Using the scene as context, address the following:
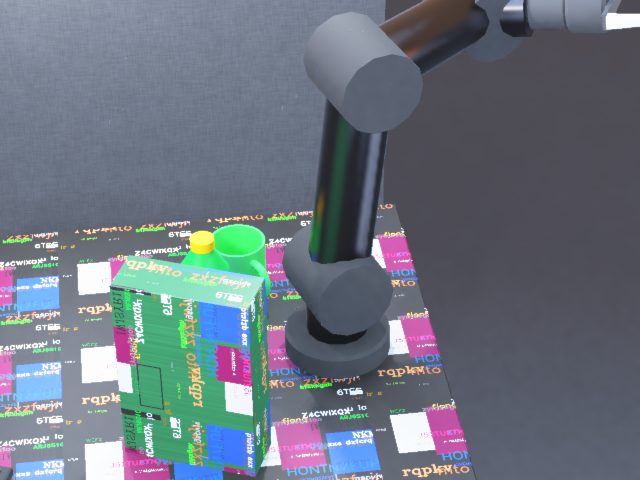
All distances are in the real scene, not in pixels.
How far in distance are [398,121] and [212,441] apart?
42.4 cm

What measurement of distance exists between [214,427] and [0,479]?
0.25 meters

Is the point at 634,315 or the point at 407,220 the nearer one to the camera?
the point at 634,315

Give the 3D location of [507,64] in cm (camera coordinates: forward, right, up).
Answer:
(433.4, 44.2, 41.4)

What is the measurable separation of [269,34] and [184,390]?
69.4 centimetres

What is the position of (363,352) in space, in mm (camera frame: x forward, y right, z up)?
(2258, 53, -138)

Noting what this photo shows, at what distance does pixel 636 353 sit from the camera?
135.77 inches

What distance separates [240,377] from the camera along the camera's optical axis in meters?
2.05

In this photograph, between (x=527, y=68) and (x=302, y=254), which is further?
(x=527, y=68)

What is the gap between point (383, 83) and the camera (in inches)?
81.00

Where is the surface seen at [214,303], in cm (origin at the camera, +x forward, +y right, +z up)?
(199.6, -11.4, -6.9)

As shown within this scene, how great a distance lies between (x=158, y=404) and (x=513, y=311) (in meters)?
1.56

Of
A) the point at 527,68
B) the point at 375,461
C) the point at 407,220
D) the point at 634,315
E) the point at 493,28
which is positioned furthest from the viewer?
the point at 527,68

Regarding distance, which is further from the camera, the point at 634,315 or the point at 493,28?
the point at 634,315

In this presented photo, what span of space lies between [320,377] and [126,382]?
282 millimetres

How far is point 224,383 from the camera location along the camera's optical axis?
2058 mm

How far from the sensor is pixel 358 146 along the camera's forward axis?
6.940ft

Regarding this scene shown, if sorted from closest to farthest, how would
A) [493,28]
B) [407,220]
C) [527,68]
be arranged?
1. [493,28]
2. [407,220]
3. [527,68]

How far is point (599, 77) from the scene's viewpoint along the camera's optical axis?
428.0 cm

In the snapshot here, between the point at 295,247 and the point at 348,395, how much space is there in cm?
19.2

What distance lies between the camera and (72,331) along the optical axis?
235.5 cm

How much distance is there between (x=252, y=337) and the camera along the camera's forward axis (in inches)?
79.52

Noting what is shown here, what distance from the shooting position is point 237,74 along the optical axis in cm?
262.5
